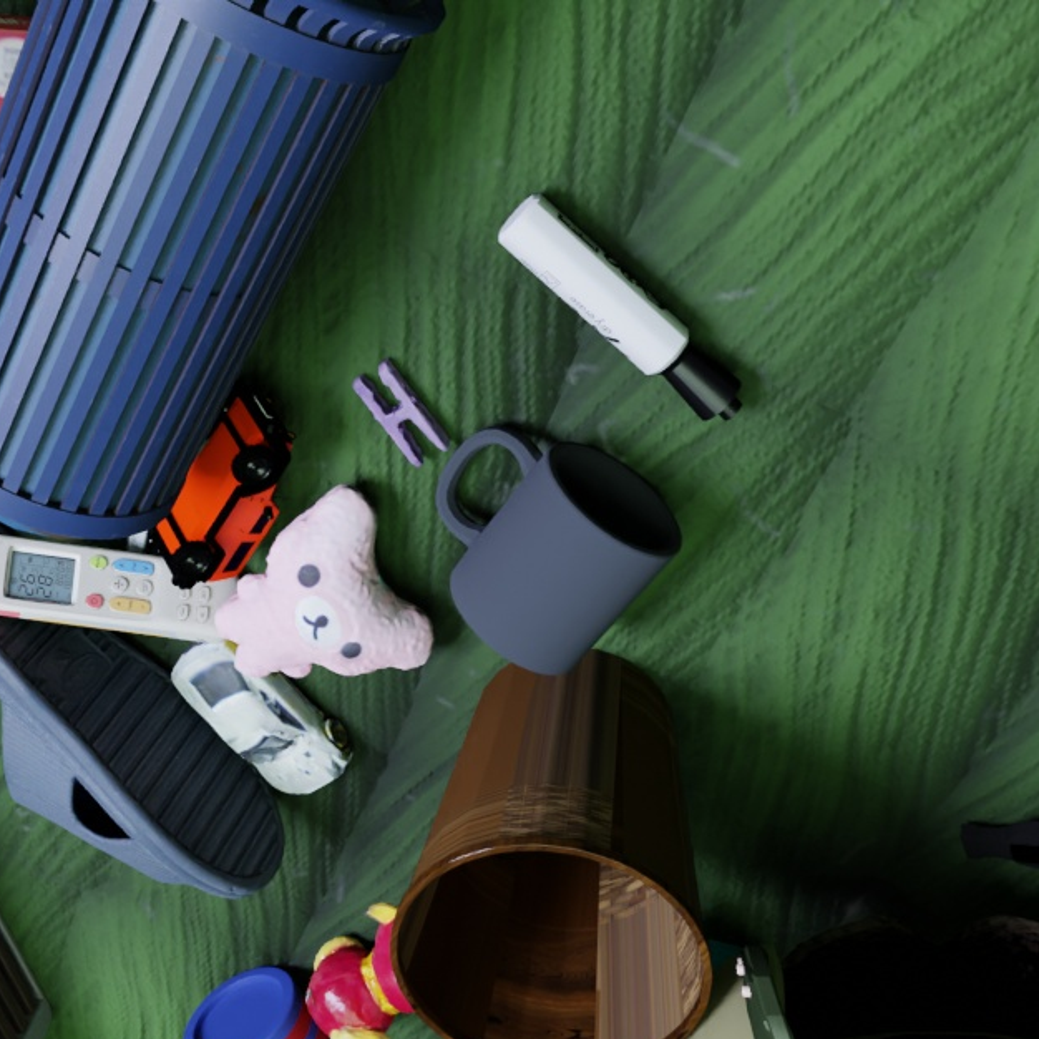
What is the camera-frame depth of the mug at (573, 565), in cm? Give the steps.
Edge pixels: (450, 457), (622, 614)
Real size across the view ≈ 10.4 cm
Apparent size = √((622 - 450)² + (614 - 457)²) = 233 px
Focal length ≈ 1520 px
Distance from the camera = focal length · real size / apparent size = 1520 · 10.4 / 233 = 67.8 cm
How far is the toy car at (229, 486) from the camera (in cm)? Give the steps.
Edge pixels: (278, 419), (176, 586)
Real size across the view ≈ 9.1 cm
Apparent size = √((278 - 176)² + (586 - 419)²) = 196 px
Distance from the camera = focal length · real size / apparent size = 1520 · 9.1 / 196 = 70.6 cm
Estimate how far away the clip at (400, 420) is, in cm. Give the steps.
Edge pixels: (378, 364), (444, 452)
Real size across the view ≈ 5.0 cm
Apparent size = √((444 - 378)² + (452 - 364)²) = 110 px
Distance from the camera = focal length · real size / apparent size = 1520 · 5.0 / 110 = 69.1 cm
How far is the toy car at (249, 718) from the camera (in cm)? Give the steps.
Edge pixels: (190, 647), (333, 782)
Real size across the view ≈ 10.1 cm
Apparent size = √((333 - 190)² + (782 - 647)²) = 197 px
Distance from the camera = focal length · real size / apparent size = 1520 · 10.1 / 197 = 77.9 cm
